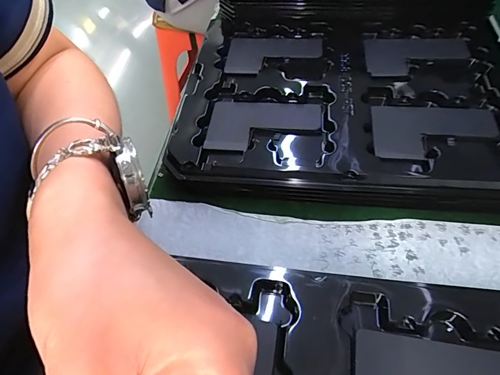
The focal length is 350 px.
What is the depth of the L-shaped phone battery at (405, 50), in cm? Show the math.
Endpoints: (364, 56), (470, 55)
Physical span ≈ 10.2 cm
Apparent span = sqrt((470 - 364)^2 + (56 - 55)^2) = 106 px
Distance from the camera = focal length * physical span / apparent span = 350 * 10.2 / 106 = 33.7 cm
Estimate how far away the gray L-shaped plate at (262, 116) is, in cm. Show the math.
Endpoints: (209, 123), (321, 127)
Physical span ≈ 9.7 cm
Apparent span = sqrt((321 - 209)^2 + (127 - 123)^2) = 112 px
Distance from the camera = focal length * physical span / apparent span = 350 * 9.7 / 112 = 30.3 cm
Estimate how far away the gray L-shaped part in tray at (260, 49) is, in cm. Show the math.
Endpoints: (227, 56), (321, 55)
Physical span ≈ 9.7 cm
Apparent span = sqrt((321 - 227)^2 + (56 - 55)^2) = 94 px
Distance from the camera = focal length * physical span / apparent span = 350 * 9.7 / 94 = 36.1 cm
